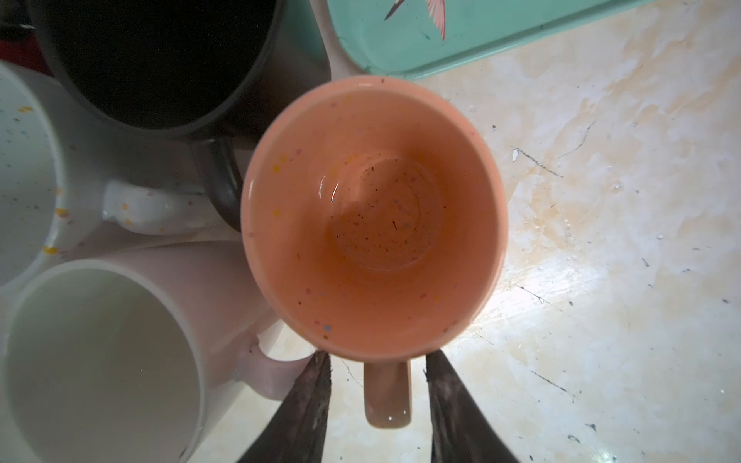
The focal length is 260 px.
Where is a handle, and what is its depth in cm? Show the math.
Pixel: (387, 378)
Edge pixels: (364, 395), (411, 394)
Size in the image = √((411 - 364)² + (395 - 394)²) = 47 px
Physical size ≈ 1.8 cm
Distance = focal length × physical size / size in the image = 260 × 1.8 / 47 = 10.0 cm
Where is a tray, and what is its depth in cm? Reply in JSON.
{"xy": [389, 36], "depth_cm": 16.6}
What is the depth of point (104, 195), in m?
0.11
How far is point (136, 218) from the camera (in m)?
0.10
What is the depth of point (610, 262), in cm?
16.7
